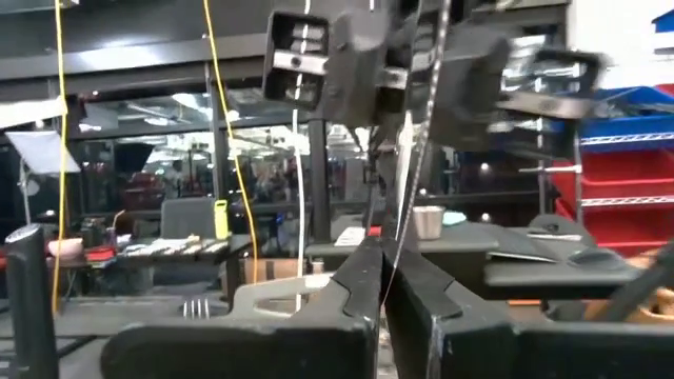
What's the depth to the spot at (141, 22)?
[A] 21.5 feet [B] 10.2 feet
[B]

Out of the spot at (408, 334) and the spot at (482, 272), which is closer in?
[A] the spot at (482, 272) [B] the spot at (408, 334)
[B]

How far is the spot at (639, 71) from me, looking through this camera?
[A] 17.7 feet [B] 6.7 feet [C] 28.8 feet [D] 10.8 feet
[B]

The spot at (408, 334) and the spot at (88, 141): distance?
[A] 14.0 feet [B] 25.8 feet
[A]

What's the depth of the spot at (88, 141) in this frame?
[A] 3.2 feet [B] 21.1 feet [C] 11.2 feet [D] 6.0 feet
[C]

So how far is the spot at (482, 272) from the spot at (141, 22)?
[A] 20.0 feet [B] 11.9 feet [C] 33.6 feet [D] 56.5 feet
[B]

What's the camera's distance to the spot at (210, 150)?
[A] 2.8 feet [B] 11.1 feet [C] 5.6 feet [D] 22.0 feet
[B]

